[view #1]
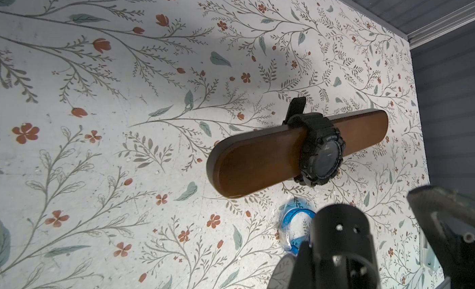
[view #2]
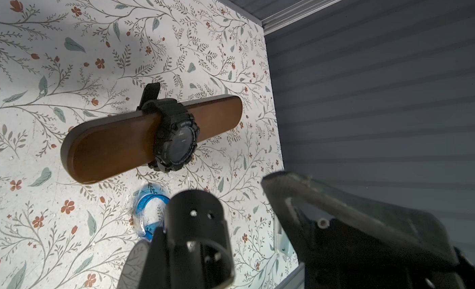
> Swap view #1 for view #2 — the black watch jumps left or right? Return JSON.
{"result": "left"}
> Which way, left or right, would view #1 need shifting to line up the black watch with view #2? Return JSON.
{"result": "left"}
